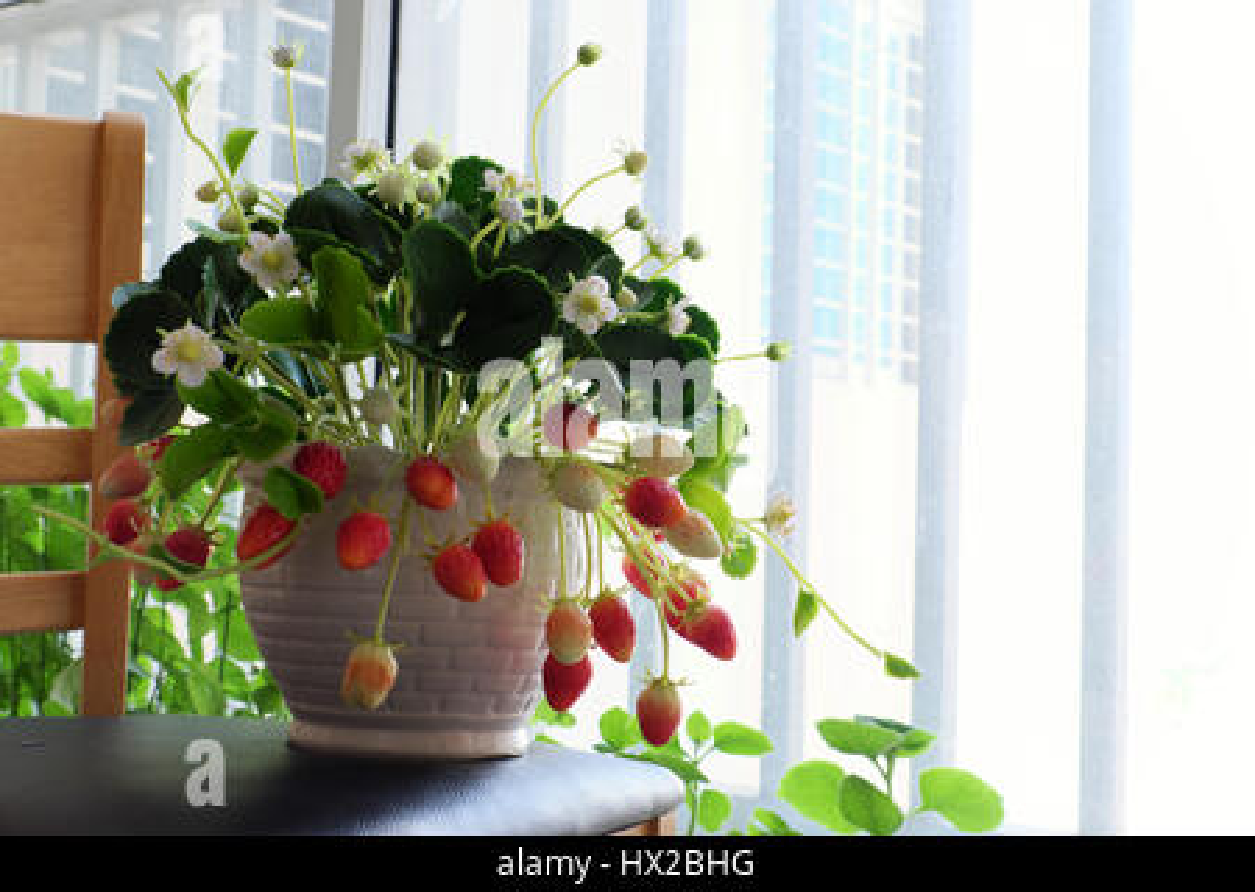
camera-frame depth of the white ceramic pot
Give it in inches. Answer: about 43.9 inches
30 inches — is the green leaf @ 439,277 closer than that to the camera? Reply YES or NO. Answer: NO
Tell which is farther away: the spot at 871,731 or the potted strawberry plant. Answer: the spot at 871,731
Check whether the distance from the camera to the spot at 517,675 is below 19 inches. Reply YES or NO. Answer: NO
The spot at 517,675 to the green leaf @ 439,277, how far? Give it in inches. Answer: about 9.1 inches
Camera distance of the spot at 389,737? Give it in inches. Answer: about 45.1 inches
